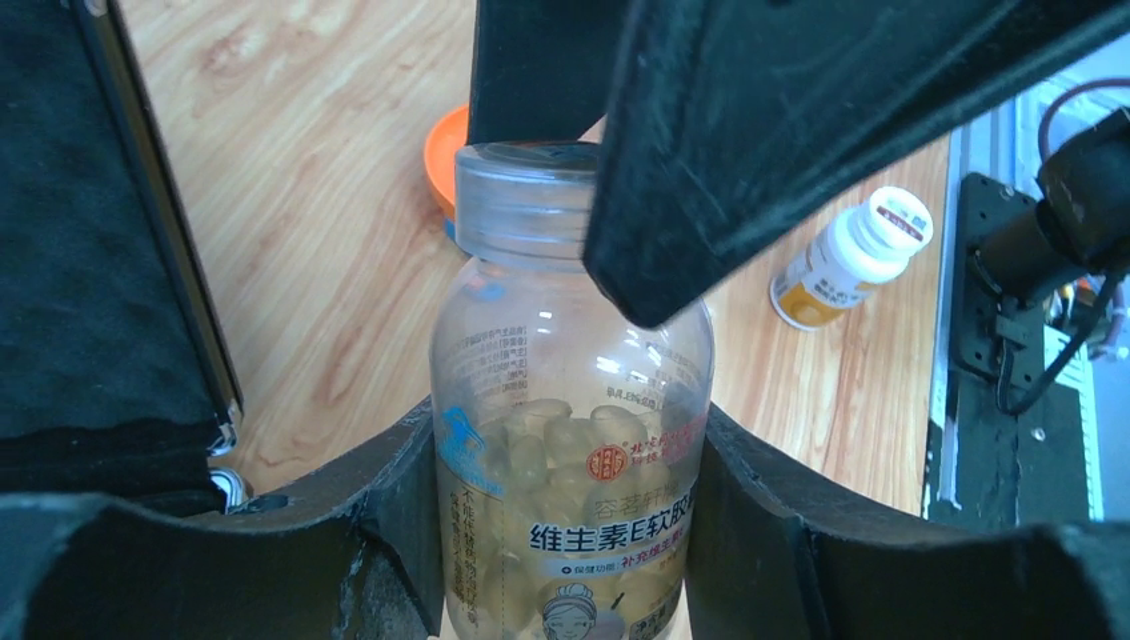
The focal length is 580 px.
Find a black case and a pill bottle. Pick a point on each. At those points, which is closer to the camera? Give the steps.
Black case: at (119, 387), depth ≈ 24.5 cm
Pill bottle: at (570, 392), depth ≈ 8.8 cm
Depths: 8.8 < 24.5
Answer: pill bottle
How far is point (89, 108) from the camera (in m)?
0.177
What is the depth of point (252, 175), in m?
0.367
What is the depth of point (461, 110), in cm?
37.5
